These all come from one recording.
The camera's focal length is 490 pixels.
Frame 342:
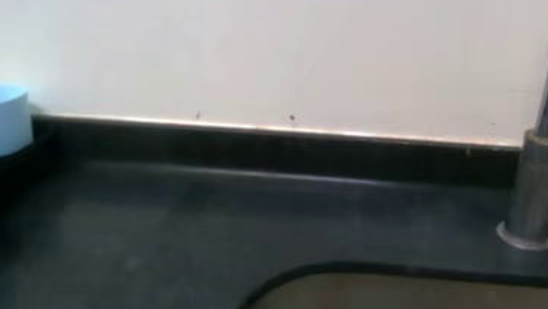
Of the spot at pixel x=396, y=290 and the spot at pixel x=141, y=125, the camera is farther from the spot at pixel x=141, y=125.
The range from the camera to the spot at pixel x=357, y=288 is 37 cm.
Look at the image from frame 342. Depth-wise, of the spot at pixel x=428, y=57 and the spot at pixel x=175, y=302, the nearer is the spot at pixel x=175, y=302.
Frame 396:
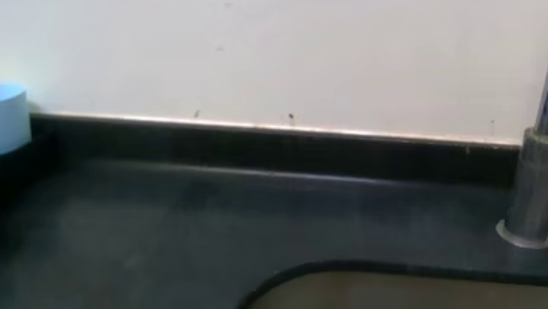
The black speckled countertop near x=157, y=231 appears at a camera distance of 43 cm.
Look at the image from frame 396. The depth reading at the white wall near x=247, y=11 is 50 cm.
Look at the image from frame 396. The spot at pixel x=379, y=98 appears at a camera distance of 50 cm.
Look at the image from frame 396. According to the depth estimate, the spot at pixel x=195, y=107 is 55 cm from the camera.
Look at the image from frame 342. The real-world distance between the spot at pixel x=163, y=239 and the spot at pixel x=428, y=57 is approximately 30 cm.
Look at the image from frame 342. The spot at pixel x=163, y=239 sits 42 cm from the camera.
